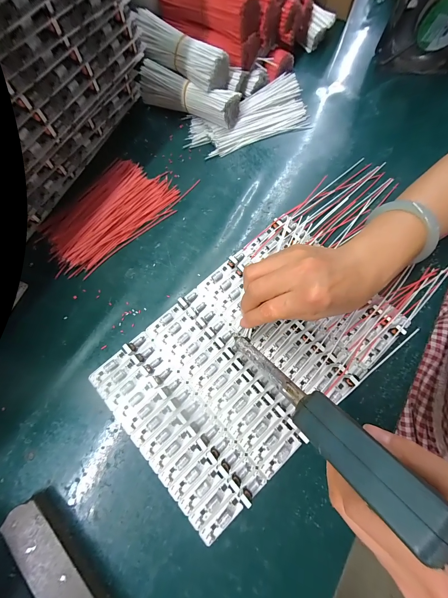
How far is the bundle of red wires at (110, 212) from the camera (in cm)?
30.2
